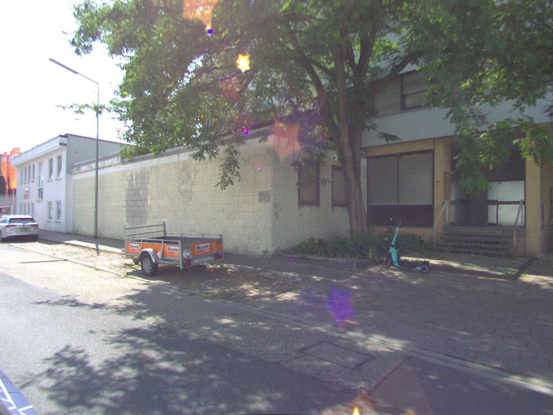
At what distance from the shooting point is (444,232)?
1284 centimetres

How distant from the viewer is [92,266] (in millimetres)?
10678

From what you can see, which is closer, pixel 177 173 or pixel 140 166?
pixel 177 173

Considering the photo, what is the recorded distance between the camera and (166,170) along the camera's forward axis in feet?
47.5

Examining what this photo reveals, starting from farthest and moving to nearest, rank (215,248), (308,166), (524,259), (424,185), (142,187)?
(142,187)
(424,185)
(524,259)
(308,166)
(215,248)

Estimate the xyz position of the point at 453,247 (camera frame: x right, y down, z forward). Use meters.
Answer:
(5.99, 1.31, 11.77)

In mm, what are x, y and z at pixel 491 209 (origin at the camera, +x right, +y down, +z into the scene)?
(9872, 77, 15955)

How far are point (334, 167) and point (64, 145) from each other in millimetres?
18570

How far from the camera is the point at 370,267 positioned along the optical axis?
889 cm

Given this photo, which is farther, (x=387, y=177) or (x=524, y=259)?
(x=387, y=177)

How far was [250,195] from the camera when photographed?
36.2 ft

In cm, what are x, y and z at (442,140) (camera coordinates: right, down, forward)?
(615, -241, 1290)

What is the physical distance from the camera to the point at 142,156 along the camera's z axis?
16.1 meters

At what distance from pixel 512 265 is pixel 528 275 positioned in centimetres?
115

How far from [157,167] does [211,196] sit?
13.4ft

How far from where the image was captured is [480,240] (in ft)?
37.6

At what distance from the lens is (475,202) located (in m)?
16.3

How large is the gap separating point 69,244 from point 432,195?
1664 centimetres

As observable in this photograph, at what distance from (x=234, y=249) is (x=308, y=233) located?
8.27 ft

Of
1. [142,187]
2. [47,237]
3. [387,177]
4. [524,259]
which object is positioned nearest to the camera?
[524,259]

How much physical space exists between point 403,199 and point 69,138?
2094cm

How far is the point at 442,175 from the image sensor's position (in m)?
12.9

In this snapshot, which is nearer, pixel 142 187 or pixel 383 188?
pixel 383 188
